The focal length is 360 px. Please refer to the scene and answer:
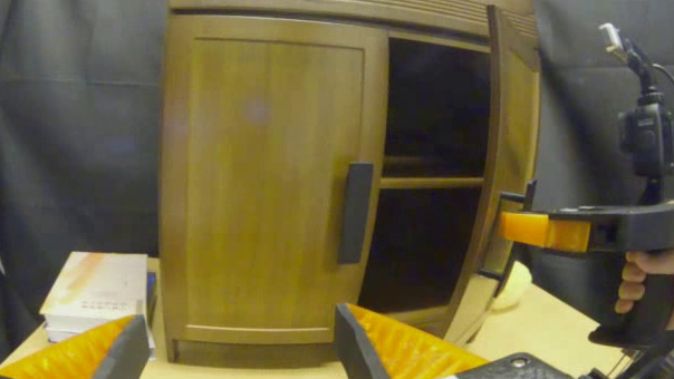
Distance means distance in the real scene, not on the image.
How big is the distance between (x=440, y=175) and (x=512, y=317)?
0.515 m

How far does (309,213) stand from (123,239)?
2.285ft

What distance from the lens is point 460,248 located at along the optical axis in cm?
78.7

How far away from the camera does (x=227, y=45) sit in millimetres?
386

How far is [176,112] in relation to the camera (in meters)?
0.392

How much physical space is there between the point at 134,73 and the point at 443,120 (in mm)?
834

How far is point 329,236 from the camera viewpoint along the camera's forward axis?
49.8cm

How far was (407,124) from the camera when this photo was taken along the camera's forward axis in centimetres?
86.7

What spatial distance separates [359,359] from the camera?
121 mm

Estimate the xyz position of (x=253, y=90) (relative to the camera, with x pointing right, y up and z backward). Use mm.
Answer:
(-99, 138, -412)

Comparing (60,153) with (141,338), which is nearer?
(141,338)

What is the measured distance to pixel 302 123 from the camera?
0.441 meters

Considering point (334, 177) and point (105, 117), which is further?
point (105, 117)

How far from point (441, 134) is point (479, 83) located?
0.642ft

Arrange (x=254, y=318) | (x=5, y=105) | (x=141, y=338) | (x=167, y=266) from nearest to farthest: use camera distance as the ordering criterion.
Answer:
1. (x=141, y=338)
2. (x=167, y=266)
3. (x=254, y=318)
4. (x=5, y=105)

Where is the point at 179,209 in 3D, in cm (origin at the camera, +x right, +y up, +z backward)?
(-20.3, -3.3, -43.0)

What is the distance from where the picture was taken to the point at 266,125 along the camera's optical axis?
42.9 centimetres

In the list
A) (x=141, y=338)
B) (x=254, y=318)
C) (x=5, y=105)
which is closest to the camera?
(x=141, y=338)

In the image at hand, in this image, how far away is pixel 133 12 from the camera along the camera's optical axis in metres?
0.766

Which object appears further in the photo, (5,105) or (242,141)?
(5,105)

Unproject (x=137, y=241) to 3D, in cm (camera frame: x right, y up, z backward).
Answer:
(-55.4, -18.7, -89.5)

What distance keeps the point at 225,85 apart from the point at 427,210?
0.661m

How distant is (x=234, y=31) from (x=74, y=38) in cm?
70.2
